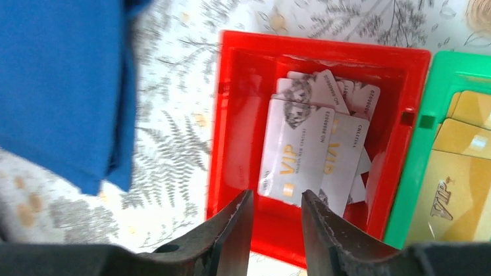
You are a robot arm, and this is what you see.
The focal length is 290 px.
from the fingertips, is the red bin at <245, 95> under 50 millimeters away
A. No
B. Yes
A.
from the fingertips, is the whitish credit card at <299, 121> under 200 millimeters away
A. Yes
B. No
A.
